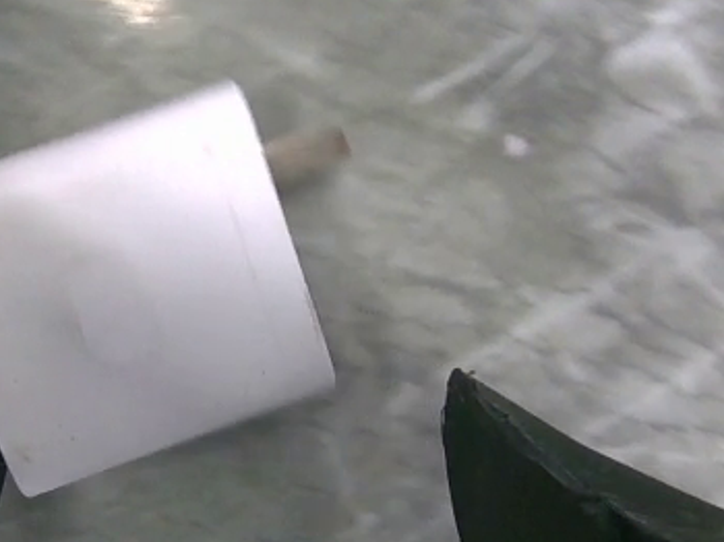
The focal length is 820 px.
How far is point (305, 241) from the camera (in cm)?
16.2
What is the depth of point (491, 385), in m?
0.173
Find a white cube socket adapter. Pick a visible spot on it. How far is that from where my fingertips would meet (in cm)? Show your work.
Where the fingertips would meet: pixel (221, 397), depth ≈ 14.9 cm
White cube socket adapter: pixel (114, 267), depth ≈ 12.1 cm
Ahead = object depth − fingertip depth = 12.1 − 14.9 = -2.8 cm
Right of the fingertips ≈ -1.5 cm
Down from the fingertips ≈ -2.3 cm
Total distance = √(ahead² + right² + down²) = √((-2.8)² + (-1.5)² + (-2.3)²) = 3.9 cm
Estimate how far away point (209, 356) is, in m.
0.125
